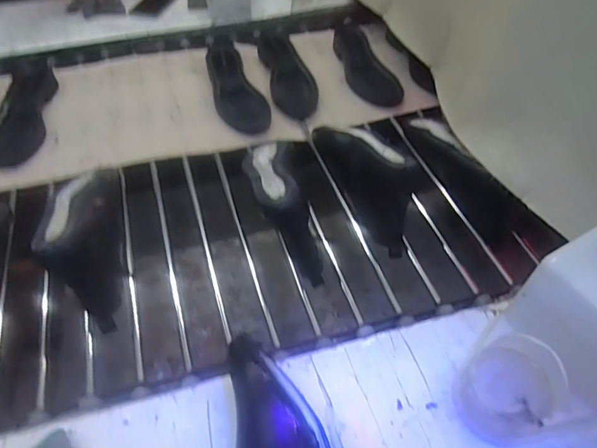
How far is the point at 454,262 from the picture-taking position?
66.0 cm

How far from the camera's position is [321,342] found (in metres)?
0.576

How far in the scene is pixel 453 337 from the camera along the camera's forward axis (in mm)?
549

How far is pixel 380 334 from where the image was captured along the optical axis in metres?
0.550

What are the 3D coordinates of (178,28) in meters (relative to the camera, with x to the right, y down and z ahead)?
(-0.283, -0.465, 1.044)

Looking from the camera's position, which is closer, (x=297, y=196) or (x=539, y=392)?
(x=539, y=392)

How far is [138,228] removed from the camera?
2.797 feet

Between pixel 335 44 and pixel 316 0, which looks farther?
pixel 316 0

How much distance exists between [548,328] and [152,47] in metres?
0.991

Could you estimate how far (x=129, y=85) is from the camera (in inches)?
37.15

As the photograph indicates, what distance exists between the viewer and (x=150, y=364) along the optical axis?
2.361 feet

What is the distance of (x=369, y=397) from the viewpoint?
1.647 ft

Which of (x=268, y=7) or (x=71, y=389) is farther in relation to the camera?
(x=268, y=7)

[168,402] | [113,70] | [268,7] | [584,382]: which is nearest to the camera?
[584,382]

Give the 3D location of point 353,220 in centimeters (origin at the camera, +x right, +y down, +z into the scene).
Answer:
(8.9, -0.6, 71.2)

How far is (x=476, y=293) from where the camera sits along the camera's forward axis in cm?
62.1

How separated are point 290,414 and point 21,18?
1.105 metres

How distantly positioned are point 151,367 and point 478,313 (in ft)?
1.653

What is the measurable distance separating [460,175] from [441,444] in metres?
0.399

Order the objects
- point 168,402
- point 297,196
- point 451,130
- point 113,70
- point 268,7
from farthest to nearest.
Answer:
point 268,7
point 113,70
point 451,130
point 297,196
point 168,402

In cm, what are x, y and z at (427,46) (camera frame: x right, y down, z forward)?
(25.1, -34.5, 84.8)

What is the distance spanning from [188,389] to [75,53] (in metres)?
0.854

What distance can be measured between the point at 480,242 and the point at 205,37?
2.571 ft
